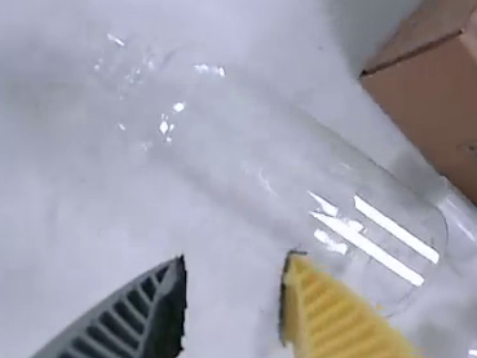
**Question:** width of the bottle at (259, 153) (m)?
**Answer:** About 0.043 m

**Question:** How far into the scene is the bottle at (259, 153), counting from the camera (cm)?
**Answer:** About 19.6 cm

